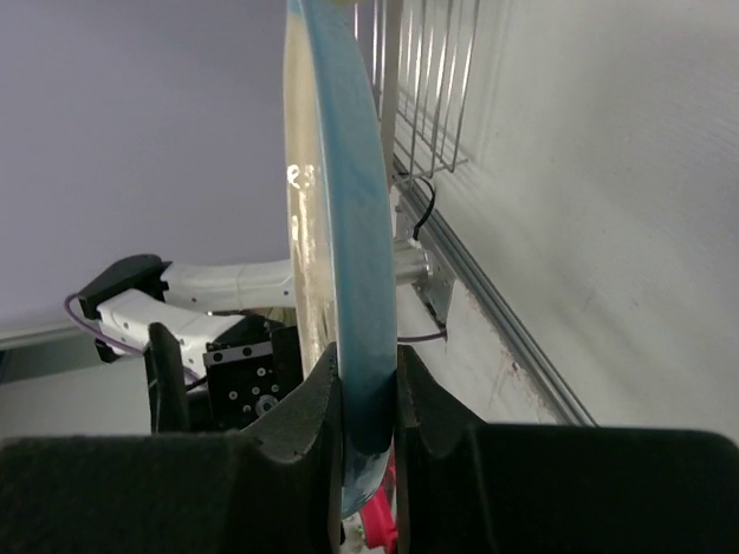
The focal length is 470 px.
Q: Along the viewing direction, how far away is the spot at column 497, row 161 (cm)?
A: 44.7
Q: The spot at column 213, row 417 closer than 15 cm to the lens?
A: no
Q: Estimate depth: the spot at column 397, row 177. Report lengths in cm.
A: 71.0
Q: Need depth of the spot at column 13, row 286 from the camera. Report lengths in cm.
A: 82.8
